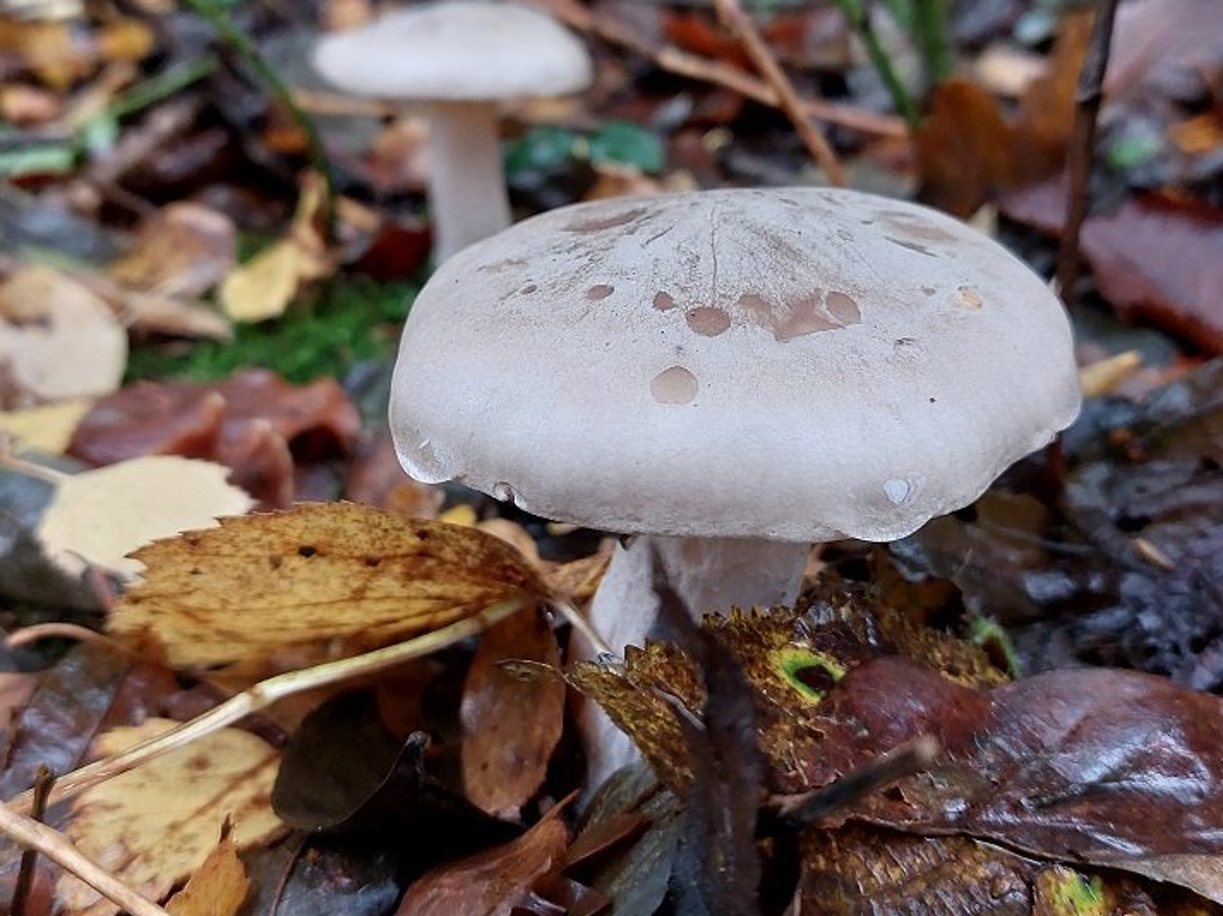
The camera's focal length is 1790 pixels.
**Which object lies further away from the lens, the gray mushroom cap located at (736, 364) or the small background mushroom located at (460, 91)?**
small background mushroom

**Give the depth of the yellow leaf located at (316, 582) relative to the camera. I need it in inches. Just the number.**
8.6

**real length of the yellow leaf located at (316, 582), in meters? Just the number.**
0.050

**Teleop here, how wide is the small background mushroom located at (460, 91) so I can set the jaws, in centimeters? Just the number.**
4.9

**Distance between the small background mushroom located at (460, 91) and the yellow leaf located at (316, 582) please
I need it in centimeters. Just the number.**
14.0

